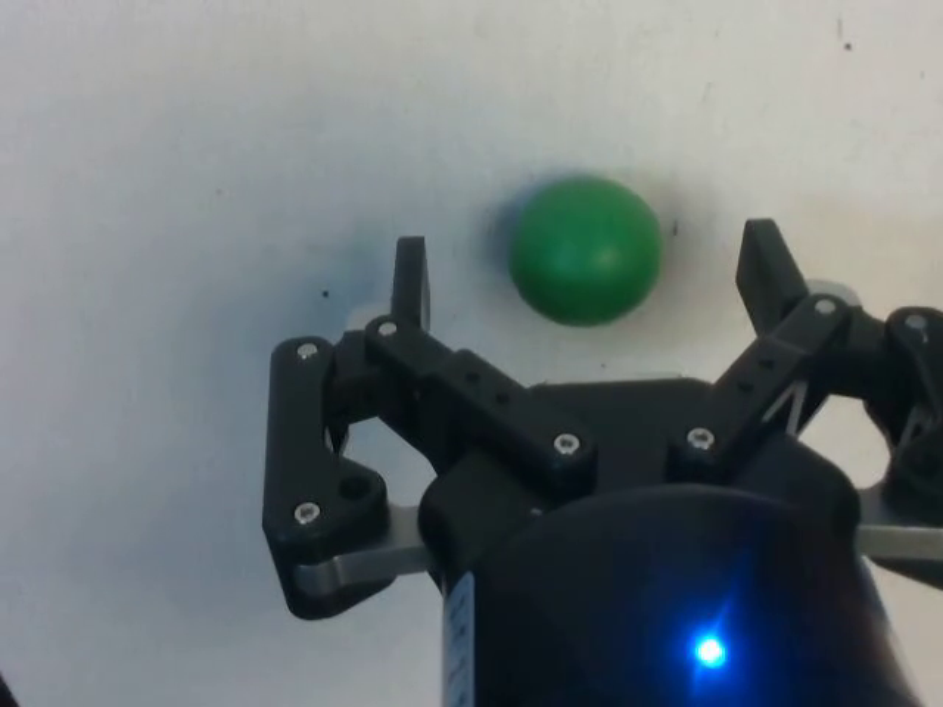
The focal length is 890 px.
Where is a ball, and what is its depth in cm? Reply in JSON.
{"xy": [584, 248], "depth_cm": 23.8}
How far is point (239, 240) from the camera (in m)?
0.281
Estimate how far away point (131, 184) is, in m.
0.270
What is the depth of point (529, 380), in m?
0.314
